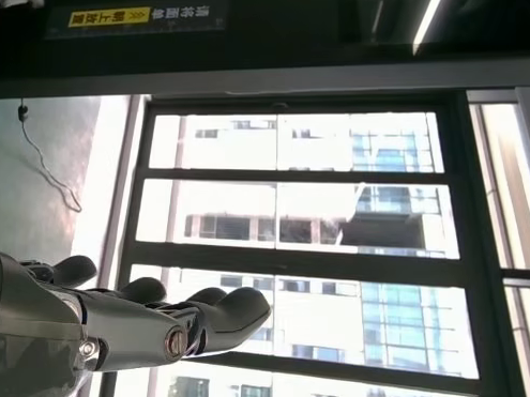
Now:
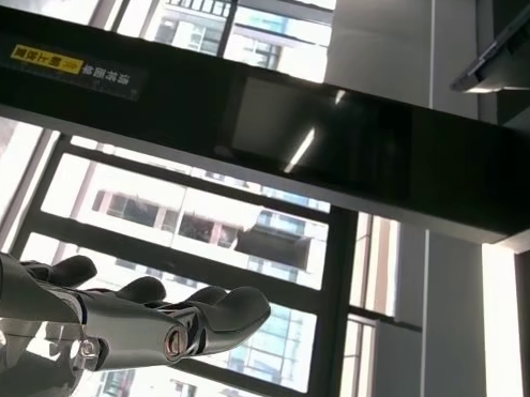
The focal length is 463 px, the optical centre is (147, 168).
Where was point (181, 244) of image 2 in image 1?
[284, 246]
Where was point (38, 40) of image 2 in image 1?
[93, 1]
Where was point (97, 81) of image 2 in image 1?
[173, 22]
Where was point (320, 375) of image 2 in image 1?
[490, 354]
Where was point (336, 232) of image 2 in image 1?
[460, 192]
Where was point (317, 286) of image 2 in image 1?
[454, 255]
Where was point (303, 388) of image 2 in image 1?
[473, 374]
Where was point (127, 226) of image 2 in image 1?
[224, 241]
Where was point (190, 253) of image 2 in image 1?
[296, 250]
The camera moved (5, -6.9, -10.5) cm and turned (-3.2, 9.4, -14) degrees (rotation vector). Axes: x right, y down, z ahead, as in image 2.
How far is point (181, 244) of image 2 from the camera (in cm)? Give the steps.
Same point in image 1: (284, 246)
Lens distortion: small
Corrected for the turn = (284, 246) rotated by (3.2, -9.4, 14) degrees = (186, 238)
Shift in y = 238 - 244 = -6 px, too small to triangulate
Depth ~ 343.4 cm
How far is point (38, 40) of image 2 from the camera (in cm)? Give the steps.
Same point in image 1: (93, 1)
Lens distortion: small
Corrected for the turn = (93, 1) rotated by (3.2, -9.4, 14) degrees = (61, -52)
Shift in y = -52 - 40 = -92 px
Pixels from centre = -52 - 168 = -220 px
Depth = (focal length * move down - pixels from centre * move ahead) / shift = (463 * (-6.9) - (-220) * (-10.5)) / (-92) = (-3194.7 - 2310) / (-92) = -5504.7 / (-92) = 59.8 cm
